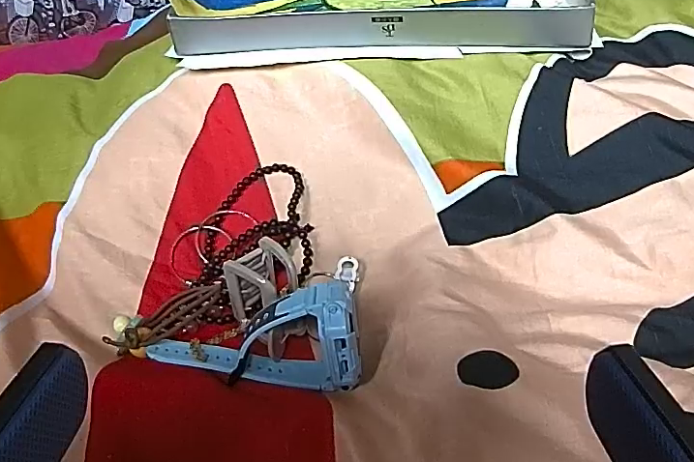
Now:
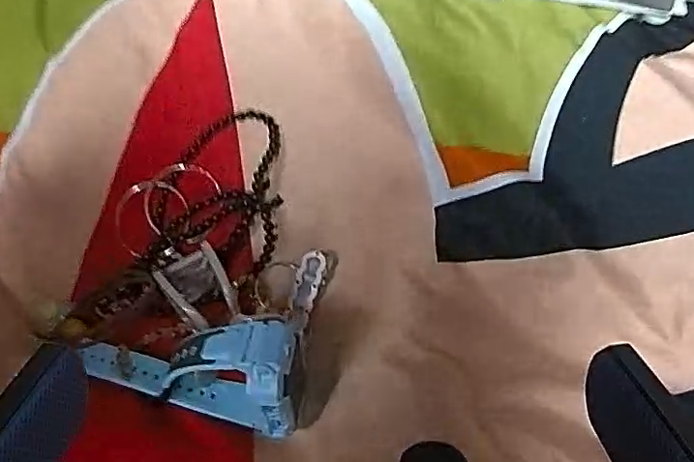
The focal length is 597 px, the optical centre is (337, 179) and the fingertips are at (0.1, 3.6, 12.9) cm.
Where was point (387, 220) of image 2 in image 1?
[401, 226]
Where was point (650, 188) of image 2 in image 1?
[604, 165]
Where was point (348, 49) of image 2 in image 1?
[349, 109]
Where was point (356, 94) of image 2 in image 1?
[360, 140]
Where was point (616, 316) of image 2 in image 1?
[601, 258]
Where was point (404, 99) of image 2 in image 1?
[399, 136]
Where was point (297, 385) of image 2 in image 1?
[353, 352]
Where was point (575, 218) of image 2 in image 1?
[550, 196]
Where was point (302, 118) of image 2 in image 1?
[319, 164]
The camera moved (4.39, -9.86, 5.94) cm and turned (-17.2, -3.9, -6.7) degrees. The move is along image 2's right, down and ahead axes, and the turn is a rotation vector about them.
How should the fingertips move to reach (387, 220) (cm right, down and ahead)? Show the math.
Same point in image 1: (401, 226)
Lens distortion: small
Without the rotation = (401, 226) rotated by (17.2, 3.9, 6.7) degrees = (449, 54)
Parallax in y = 54 - 220 = -166 px
Pixels from centre = 54 - 179 = -125 px
Depth = (focal length · move down - pixels from centre · move ahead) / parallax = (597 · (-9.86) - (-125) · 5.94) / (-166) = (-5886.42 - (-742.5)) / (-166) = -5143.92 / (-166) = 31.0 cm
Right of the camera = (x - centre x) · depth / focal length = (387 - 337) · 31.0 / 597 = 2.6 cm
Down from the camera = (y - centre y) · depth / focal length = (220 - 179) · 31.0 / 597 = 2.1 cm
Offset = (right, down, depth) - fingertips = (2.6, 2.1, 31.0) - (0.1, 3.6, 12.9) = (2.5, -1.5, 18.1) cm
If I closed now, would that point be between the fingertips? no
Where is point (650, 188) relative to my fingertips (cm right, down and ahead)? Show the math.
Same point in image 1: (604, 165)
Lens distortion: noticeable, but triangulation still works here
Without the rotation = (604, 165) rotated by (17.2, 3.9, 6.7) degrees = (679, 13)
Parallax in y = 13 - 188 = -175 px
Pixels from centre = 13 - 179 = -166 px
Depth = (focal length · move down - pixels from centre · move ahead) / parallax = (597 · (-9.86) - (-166) · 5.94) / (-175) = (-5886.42 - (-986.04)) / (-175) = -4900.38 / (-175) = 28.0 cm
Right of the camera ≈ 16.3 cm
Down from the camera ≈ 0.5 cm
Offset = (right, down, depth) - fingertips = (16.3, 0.5, 28.0) - (0.1, 3.6, 12.9) = (16.2, -3.1, 15.1) cm
If I closed now, would that point be between the fingertips? no
